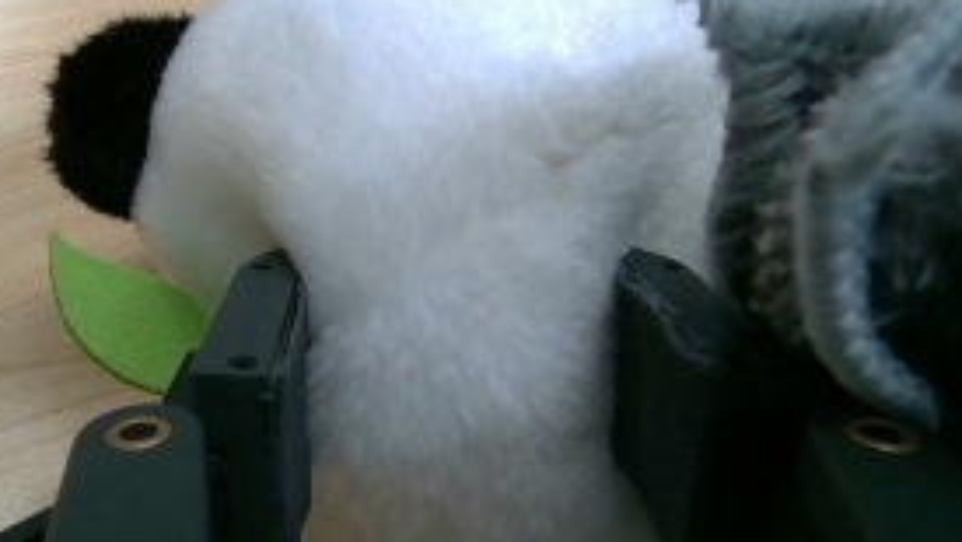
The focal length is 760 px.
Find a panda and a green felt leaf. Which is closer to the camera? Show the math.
Panda: pixel (463, 403), depth ≈ 8.8 cm
Green felt leaf: pixel (117, 312), depth ≈ 14.7 cm
Comparison: 8.8 < 14.7
Answer: panda
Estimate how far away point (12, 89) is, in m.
0.191
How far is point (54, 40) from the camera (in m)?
0.205
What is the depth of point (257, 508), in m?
0.076
